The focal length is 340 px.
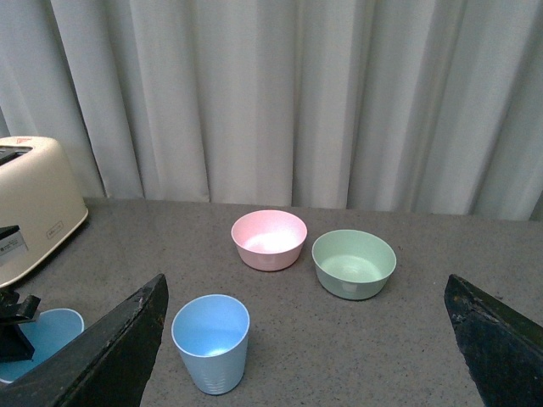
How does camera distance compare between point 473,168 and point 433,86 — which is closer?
point 433,86

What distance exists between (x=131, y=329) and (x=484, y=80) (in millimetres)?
657

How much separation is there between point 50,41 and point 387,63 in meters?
0.56

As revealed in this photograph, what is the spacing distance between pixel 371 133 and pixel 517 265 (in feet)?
1.07

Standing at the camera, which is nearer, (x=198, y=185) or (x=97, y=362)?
(x=97, y=362)

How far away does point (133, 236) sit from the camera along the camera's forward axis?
1.974ft

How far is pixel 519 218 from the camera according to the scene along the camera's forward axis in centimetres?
66.5

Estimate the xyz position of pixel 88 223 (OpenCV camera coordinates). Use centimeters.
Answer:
(-34.8, 3.0, 63.8)

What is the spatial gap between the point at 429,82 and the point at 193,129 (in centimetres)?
42.2

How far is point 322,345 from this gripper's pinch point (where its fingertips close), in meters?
0.34

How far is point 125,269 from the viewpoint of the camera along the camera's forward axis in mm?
526

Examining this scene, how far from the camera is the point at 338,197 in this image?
675mm

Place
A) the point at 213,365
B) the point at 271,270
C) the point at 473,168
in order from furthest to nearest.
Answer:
the point at 473,168
the point at 271,270
the point at 213,365

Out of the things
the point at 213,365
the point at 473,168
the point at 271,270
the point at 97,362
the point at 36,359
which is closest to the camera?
the point at 97,362

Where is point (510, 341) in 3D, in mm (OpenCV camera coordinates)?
(54, 30, 75)

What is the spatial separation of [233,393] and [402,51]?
553 millimetres

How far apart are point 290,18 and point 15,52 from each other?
451 millimetres

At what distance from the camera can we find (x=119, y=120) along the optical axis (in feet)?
2.03

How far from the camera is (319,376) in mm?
371

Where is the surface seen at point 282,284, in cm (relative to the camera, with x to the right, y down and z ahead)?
(1.5, 11.3, 49.4)

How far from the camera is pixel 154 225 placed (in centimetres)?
63.1

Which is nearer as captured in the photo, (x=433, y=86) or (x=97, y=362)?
(x=97, y=362)

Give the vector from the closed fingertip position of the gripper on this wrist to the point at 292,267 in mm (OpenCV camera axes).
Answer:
(24, 71, 425)

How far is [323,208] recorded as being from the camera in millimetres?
692

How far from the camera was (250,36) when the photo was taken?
20.57 inches

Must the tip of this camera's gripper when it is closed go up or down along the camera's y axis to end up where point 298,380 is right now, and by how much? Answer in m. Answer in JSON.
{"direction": "down", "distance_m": 0.166}

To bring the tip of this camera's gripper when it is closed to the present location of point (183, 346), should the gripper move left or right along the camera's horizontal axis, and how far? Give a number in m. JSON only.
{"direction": "left", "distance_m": 0.098}
